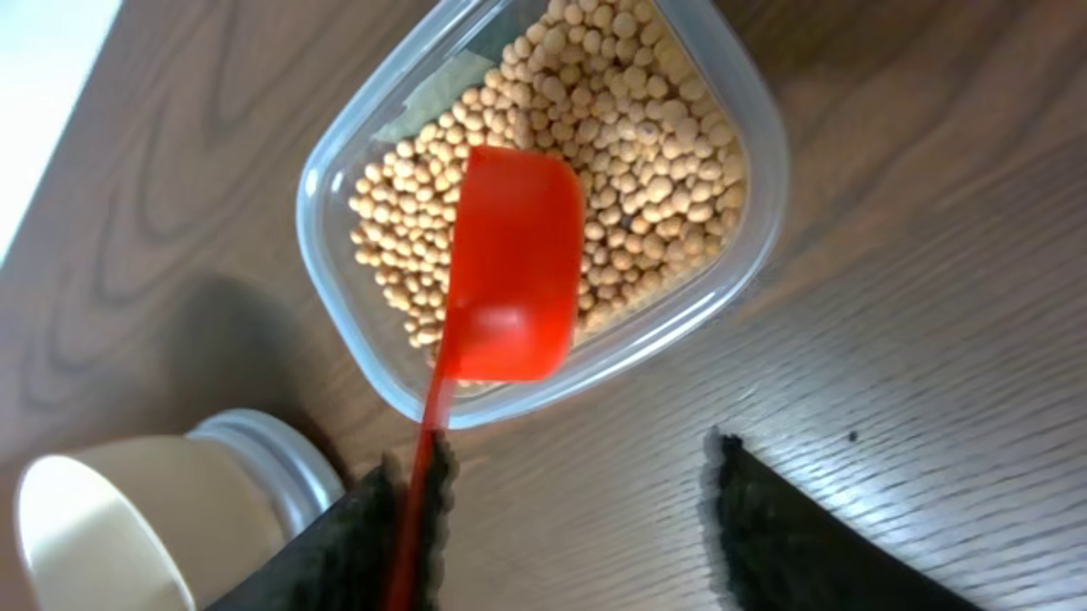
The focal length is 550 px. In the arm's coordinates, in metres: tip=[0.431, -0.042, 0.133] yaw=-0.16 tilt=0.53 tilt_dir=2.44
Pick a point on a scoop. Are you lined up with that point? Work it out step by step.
Scoop: at (512, 304)
Spot straight below the gripper: (698, 338)
Gap right in the image ~ -0.022 m
Gap up in the image ~ 0.029 m
Image right, in the arm's axes = (cos(yaw), sin(yaw)) = (cos(-0.16), sin(-0.16)) = (0.987, -0.159)
Image up, in the arm's axes = (-sin(yaw), cos(yaw)) = (0.159, 0.987)
Move = gap right * image right + gap up * image up = -0.022 * (0.987, -0.159) + 0.029 * (0.159, 0.987) = (-0.017, 0.032) m
Goal = tip + move = (0.431, -0.042) + (-0.017, 0.032) = (0.414, -0.010) m
Distance to move = sqrt((-0.017)**2 + 0.032**2) = 0.036 m
Lined up (within 0.02 m)? 0.036 >= 0.02, so no
